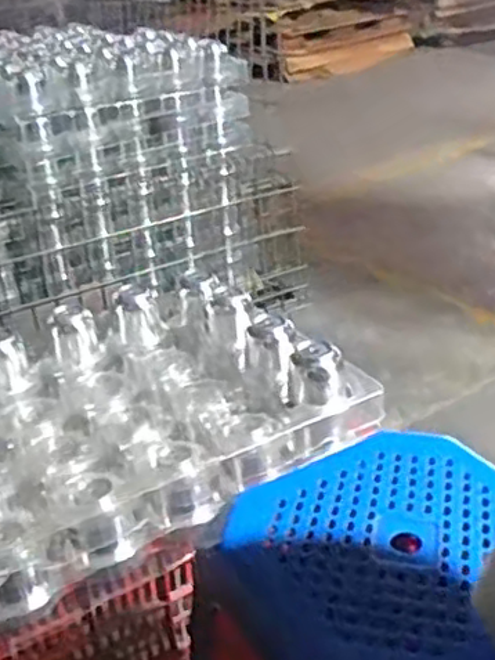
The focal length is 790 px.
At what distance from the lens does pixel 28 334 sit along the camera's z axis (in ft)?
5.187

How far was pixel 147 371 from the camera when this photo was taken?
1.134 meters

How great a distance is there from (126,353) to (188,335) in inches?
3.91

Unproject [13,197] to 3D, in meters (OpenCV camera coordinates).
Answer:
(-0.446, -0.253, 1.488)

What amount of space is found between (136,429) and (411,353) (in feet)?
3.124

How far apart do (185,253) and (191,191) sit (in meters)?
0.141

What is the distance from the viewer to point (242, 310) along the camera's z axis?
3.753ft

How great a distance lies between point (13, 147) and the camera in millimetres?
1466

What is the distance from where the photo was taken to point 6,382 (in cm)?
106.8

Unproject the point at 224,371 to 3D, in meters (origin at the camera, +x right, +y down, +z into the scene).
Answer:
(-0.031, 0.055, 1.073)

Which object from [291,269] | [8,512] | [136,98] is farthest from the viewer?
[291,269]

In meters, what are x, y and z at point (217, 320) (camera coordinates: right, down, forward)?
(-0.044, -0.015, 1.165)

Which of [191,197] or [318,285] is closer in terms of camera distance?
[191,197]

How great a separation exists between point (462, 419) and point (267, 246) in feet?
1.905

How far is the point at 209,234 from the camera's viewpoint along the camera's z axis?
1.743 m

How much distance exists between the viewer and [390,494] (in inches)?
27.33

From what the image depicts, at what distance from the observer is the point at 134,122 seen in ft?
5.136

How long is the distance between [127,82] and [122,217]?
0.917 feet

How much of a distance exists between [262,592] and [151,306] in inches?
25.00

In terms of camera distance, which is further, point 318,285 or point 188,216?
point 318,285

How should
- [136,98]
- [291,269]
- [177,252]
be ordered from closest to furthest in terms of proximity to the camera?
[136,98]
[177,252]
[291,269]

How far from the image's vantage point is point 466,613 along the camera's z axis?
0.575 meters

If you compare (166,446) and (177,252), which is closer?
(166,446)
